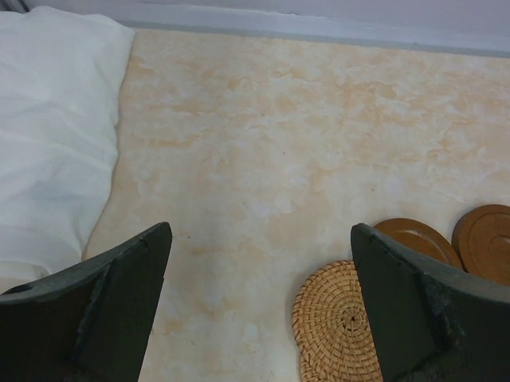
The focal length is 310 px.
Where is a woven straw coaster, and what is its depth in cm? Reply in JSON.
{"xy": [330, 321], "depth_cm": 28.0}
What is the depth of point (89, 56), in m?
0.36
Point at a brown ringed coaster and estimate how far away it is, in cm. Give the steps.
Pixel: (413, 234)
Endpoints: (386, 220), (458, 256)
Span in the image = sqrt((458 - 386)**2 + (256 - 220)**2) = 80 px
Physical span ~ 7.9 cm
Depth = focal length * physical span / span in the image = 310 * 7.9 / 80 = 30.6 cm
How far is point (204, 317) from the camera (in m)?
0.29
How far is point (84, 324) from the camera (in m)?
0.08
